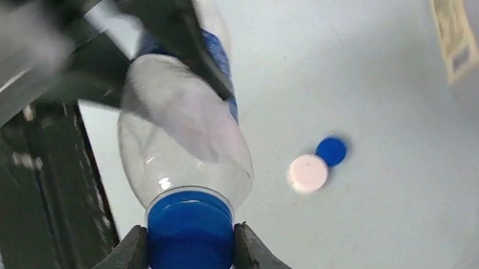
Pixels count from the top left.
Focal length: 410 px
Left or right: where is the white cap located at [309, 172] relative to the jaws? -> Right.
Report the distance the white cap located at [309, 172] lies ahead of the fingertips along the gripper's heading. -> 19.9 cm.
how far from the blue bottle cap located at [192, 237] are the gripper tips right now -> 1.8 cm.
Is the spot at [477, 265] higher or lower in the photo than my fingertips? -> Lower.
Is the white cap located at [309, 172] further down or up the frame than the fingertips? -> Up.
